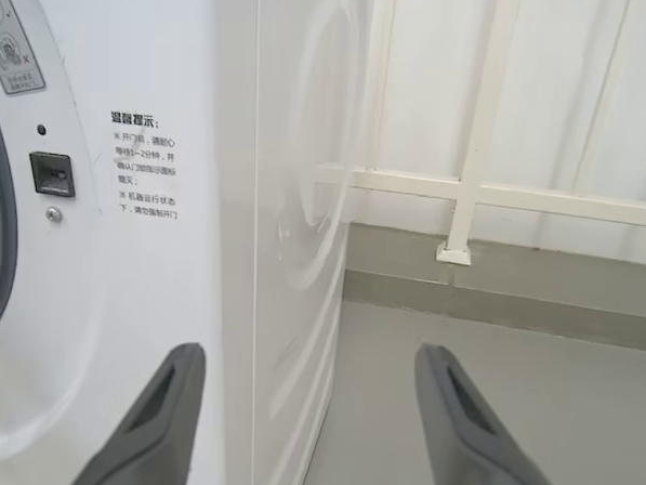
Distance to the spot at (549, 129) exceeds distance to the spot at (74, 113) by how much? roughly 957 millimeters
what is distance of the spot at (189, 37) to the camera roughly 218 millimeters
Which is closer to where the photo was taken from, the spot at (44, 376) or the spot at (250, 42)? the spot at (250, 42)
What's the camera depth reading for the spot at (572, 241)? roughly 1298 millimeters
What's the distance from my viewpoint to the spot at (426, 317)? roughly 1120 millimeters
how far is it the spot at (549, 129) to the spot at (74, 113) roughly 1147 millimeters
